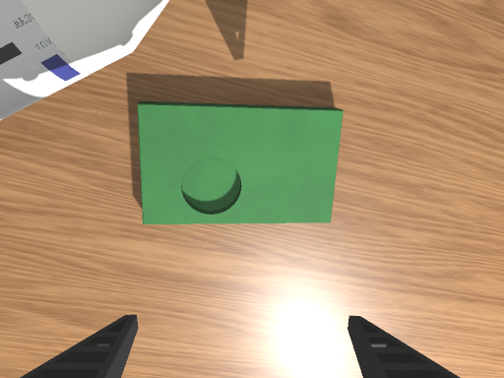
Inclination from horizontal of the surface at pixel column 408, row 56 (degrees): 0
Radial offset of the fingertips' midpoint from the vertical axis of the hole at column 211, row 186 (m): 0.03
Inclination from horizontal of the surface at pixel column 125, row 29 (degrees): 61
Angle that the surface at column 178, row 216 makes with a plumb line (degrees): 90
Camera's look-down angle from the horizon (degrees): 71
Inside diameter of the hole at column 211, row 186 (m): 0.03
